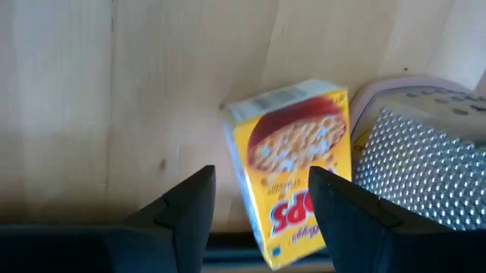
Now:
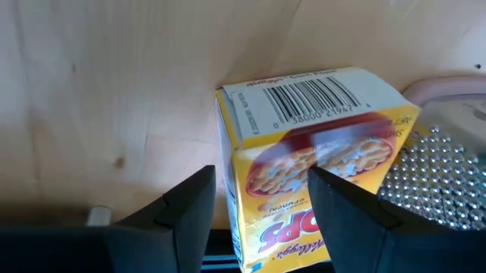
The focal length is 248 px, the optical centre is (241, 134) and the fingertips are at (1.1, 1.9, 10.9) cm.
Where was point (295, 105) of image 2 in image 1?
[268, 102]
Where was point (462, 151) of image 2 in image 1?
[412, 124]
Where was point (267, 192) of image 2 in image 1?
[266, 169]
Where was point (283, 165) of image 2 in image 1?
[272, 144]
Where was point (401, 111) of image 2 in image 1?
[336, 93]
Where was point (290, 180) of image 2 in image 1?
[282, 159]
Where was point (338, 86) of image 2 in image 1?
[297, 89]
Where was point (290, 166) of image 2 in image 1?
[278, 146]
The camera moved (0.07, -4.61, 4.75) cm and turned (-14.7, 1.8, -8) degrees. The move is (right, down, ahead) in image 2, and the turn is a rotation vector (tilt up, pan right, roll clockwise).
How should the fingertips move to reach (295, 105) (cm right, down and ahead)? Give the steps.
Same point in image 1: (268, 102)
Lens distortion: small
Corrected for the turn = (268, 102) rotated by (14.7, -1.8, 8) degrees = (271, 38)
Disparity in y = 38 - 105 = -67 px
Pixels from centre = 38 - 134 = -96 px
Depth = (focal length * move down - pixels from centre * move ahead) / disparity = (248 * (-4.61) - (-96) * 4.75) / (-67) = (-1143.28 - (-456)) / (-67) = -687.28 / (-67) = 10.3 cm
Right of the camera = (x - centre x) * depth / focal length = (295 - 241) * 10.3 / 248 = 2.2 cm
Down from the camera = (y - centre y) * depth / focal length = (105 - 134) * 10.3 / 248 = -1.2 cm
From the fingertips = (right, down, depth) - fingertips = (2.2, -1.2, 10.3) - (1.1, 1.9, 10.9) = (1.1, -3.1, -0.6) cm
Between the fingers? no
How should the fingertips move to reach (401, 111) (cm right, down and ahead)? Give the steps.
Same point in image 1: (336, 93)
Lens distortion: small
Corrected for the turn = (336, 93) rotated by (14.7, -1.8, 8) degrees = (343, 39)
Disparity in y = 39 - 111 = -72 px
Pixels from centre = 39 - 134 = -95 px
Depth = (focal length * move down - pixels from centre * move ahead) / disparity = (248 * (-4.61) - (-95) * 4.75) / (-72) = (-1143.28 - (-451.25)) / (-72) = -692.03 / (-72) = 9.6 cm
Right of the camera = (x - centre x) * depth / focal length = (401 - 241) * 9.6 / 248 = 6.2 cm
Down from the camera = (y - centre y) * depth / focal length = (111 - 134) * 9.6 / 248 = -0.9 cm
From the fingertips = (right, down, depth) - fingertips = (6.2, -0.9, 9.6) - (1.1, 1.9, 10.9) = (5.1, -2.8, -1.3) cm
Between the fingers? no
